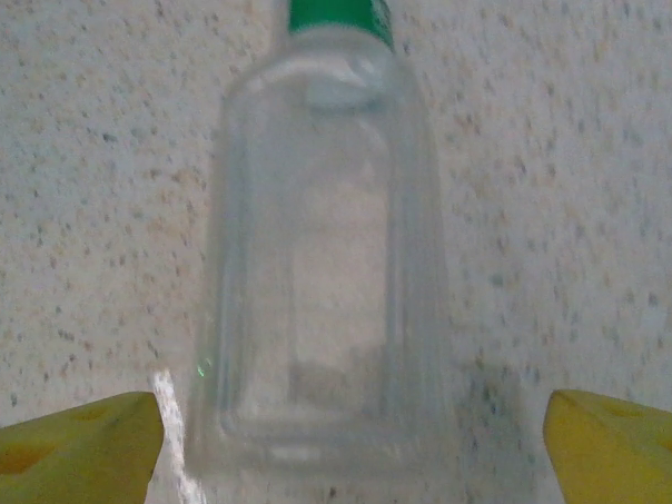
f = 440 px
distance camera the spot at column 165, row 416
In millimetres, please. ~149 millimetres
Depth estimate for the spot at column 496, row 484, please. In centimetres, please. ~13.3 centimetres
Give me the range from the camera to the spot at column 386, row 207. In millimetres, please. ~154 millimetres
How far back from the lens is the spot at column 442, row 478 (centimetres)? ~13.5 centimetres
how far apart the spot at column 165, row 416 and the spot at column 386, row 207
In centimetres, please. ~10.5 centimetres
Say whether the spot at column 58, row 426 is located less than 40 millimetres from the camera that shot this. nope
